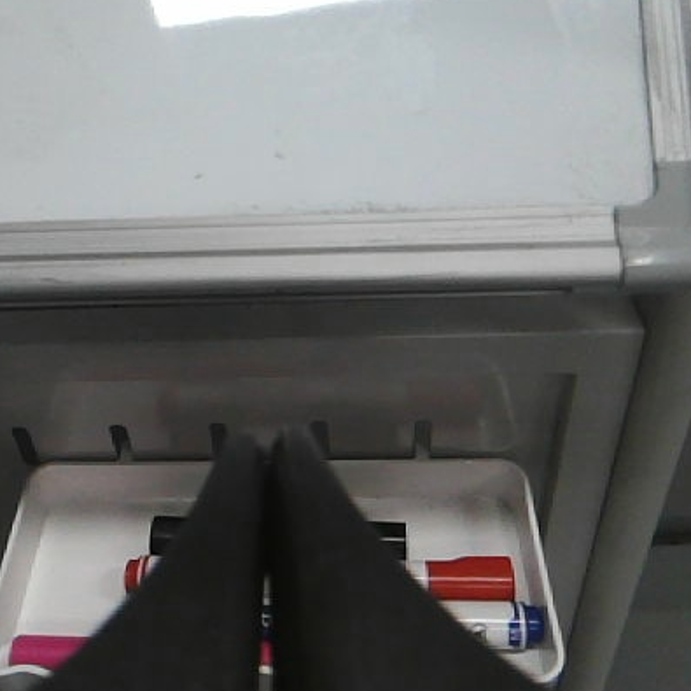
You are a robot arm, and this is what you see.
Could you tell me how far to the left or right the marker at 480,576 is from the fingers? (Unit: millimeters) right 80 mm
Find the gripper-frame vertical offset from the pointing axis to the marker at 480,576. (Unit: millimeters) down 152 mm
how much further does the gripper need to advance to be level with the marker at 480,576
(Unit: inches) 6.4 in
